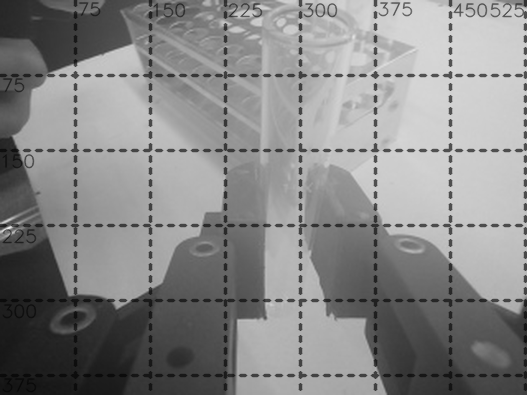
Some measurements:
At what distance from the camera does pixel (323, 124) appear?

Pixel (323, 124) is at a depth of 72 millimetres.

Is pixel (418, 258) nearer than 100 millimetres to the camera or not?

yes

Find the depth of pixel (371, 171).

Pixel (371, 171) sits 258 millimetres from the camera.

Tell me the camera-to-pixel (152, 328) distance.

Along the camera's viewing axis, pixel (152, 328) is 53 millimetres out.

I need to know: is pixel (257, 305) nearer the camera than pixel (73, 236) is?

yes

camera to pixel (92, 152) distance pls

Pixel (92, 152) is at a depth of 305 millimetres.

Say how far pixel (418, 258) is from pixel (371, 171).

Measured point to point, pixel (418, 258) and pixel (371, 171) are 196 millimetres apart.

